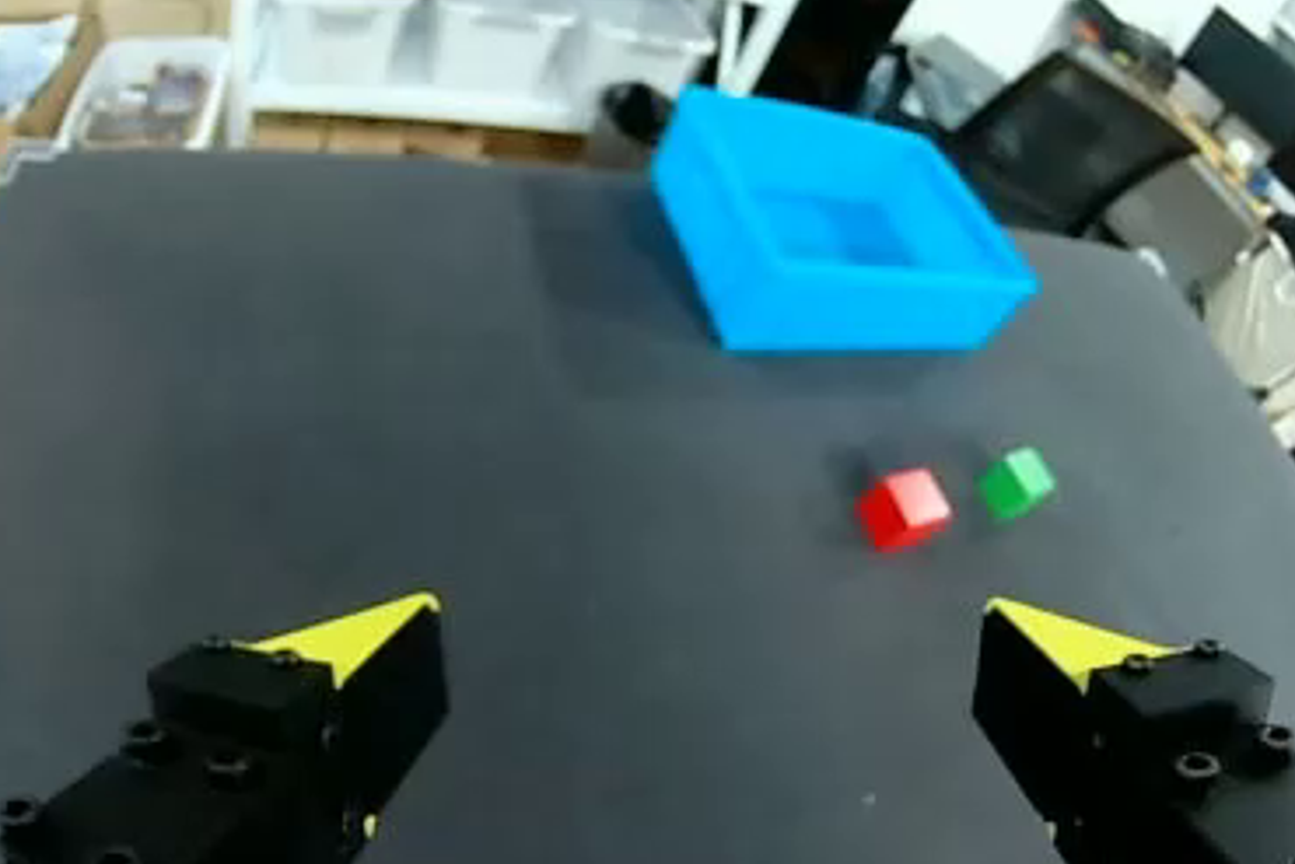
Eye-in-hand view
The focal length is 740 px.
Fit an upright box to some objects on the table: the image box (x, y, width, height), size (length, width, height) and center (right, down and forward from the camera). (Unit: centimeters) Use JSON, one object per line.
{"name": "red cube", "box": [858, 469, 94, 84], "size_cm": [3.4, 3.3, 2.8], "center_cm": [12.7, 4.5, 35.9]}

